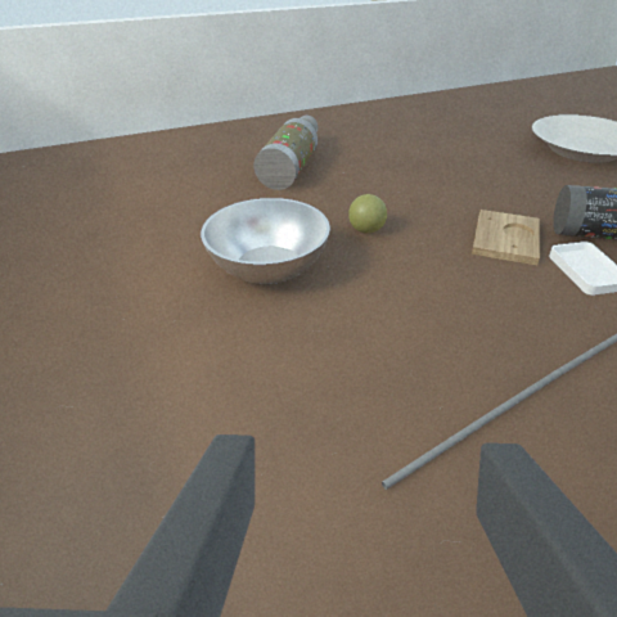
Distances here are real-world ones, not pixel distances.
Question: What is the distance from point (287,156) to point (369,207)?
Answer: 14 centimetres

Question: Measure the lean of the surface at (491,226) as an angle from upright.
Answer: 90°

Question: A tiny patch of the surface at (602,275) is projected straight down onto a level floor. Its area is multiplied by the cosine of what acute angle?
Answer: 0°

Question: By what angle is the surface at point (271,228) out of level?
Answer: 52°

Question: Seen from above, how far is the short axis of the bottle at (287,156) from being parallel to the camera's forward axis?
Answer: 75°

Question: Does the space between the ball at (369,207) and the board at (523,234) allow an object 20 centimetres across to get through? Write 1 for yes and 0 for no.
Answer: 0

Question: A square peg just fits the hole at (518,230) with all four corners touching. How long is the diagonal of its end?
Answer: 3 centimetres

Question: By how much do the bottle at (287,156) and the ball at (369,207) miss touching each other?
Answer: 10 centimetres

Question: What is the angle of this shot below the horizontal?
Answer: 40°

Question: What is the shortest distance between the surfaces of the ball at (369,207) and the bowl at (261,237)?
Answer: 4 centimetres

